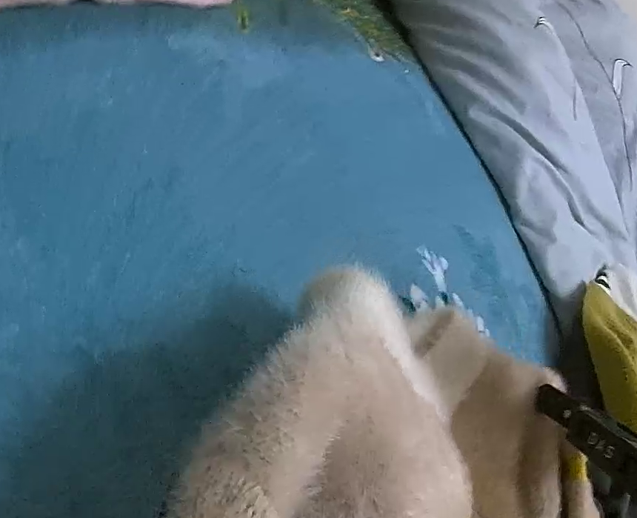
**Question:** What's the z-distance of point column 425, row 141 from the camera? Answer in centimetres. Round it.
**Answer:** 40 centimetres.

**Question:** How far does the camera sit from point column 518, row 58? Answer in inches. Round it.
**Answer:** It's roughly 17 inches from the lens.

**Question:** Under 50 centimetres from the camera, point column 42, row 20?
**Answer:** yes

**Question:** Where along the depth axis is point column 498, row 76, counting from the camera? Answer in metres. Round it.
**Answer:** I'd estimate 0.45 metres.

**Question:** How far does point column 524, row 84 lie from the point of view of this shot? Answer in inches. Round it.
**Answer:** Estimated at 18 inches.

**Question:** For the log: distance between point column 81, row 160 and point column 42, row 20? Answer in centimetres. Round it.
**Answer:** It comes to 11 centimetres.

